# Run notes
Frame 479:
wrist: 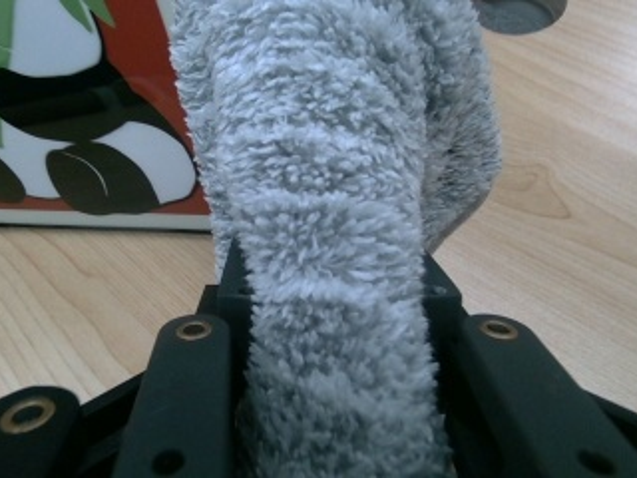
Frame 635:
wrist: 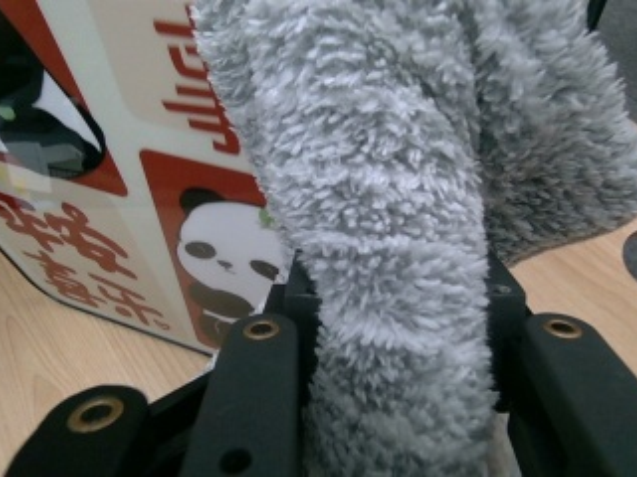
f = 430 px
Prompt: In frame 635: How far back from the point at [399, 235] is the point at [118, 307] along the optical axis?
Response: 23.1 cm.

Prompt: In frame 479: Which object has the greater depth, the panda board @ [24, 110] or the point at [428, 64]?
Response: The panda board @ [24, 110], it's more distant.

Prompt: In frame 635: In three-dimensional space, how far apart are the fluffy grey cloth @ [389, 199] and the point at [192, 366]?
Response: approx 27.3 cm

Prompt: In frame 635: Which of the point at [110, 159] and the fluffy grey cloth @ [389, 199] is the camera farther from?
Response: The point at [110, 159] is further away.

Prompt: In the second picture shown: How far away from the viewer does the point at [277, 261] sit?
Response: I'd estimate 19.2 cm.

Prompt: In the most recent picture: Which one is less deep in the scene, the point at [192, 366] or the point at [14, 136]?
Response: The point at [14, 136], I think.

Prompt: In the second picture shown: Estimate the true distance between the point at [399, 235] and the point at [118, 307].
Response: approx 27.9 cm

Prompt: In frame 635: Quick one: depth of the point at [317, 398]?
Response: Roughly 7.7 cm from the viewpoint.

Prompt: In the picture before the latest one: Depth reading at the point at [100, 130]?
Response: Roughly 16.5 cm.

